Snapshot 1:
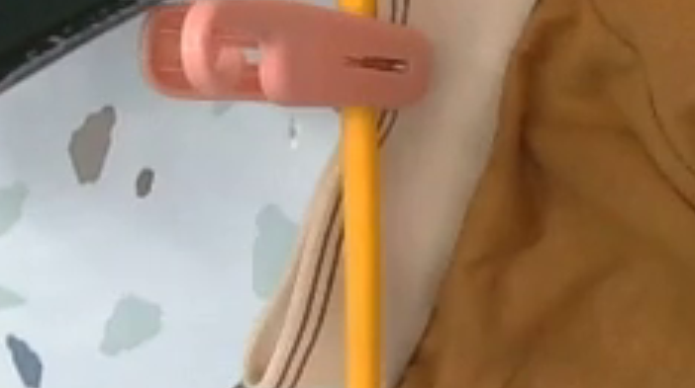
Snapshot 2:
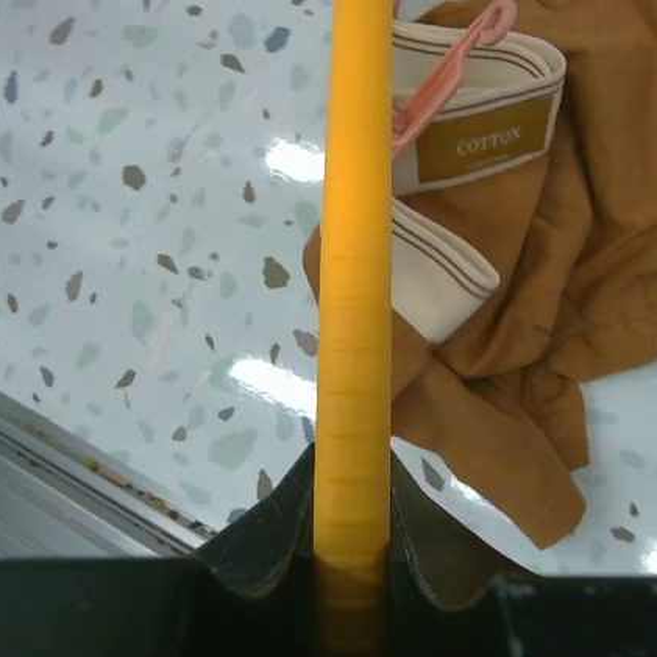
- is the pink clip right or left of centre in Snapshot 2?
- right
